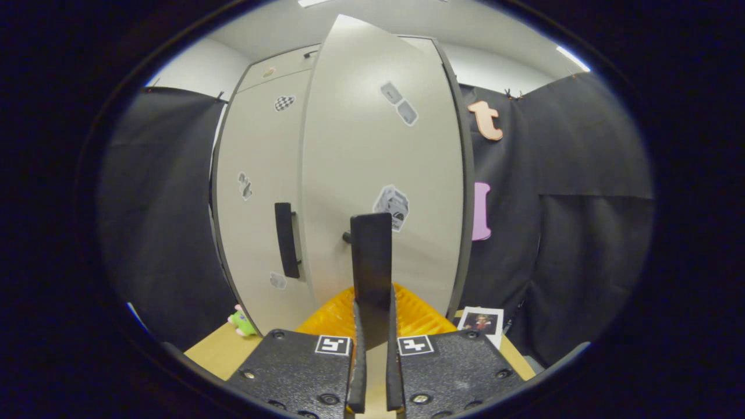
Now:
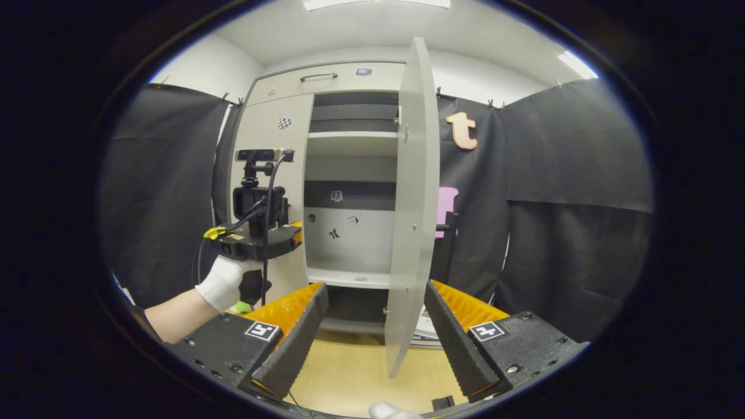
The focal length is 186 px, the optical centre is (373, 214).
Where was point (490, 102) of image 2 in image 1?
[507, 92]
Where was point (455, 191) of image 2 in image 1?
[487, 186]
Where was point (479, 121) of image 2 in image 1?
[501, 110]
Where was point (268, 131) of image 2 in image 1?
[264, 115]
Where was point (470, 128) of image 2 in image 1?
[493, 117]
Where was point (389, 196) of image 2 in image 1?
hidden
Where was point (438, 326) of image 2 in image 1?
on the gripper
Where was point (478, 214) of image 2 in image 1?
[511, 211]
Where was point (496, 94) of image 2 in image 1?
[511, 82]
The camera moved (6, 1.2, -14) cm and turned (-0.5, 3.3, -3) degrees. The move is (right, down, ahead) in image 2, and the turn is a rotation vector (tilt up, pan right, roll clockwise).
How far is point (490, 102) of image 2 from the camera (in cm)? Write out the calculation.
In image 1: (507, 92)
Lens distortion: too large to triangulate
Depth ≈ 87.8 cm
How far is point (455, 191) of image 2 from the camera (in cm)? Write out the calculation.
In image 1: (487, 186)
Lens distortion: too large to triangulate
Depth ≈ 92.5 cm
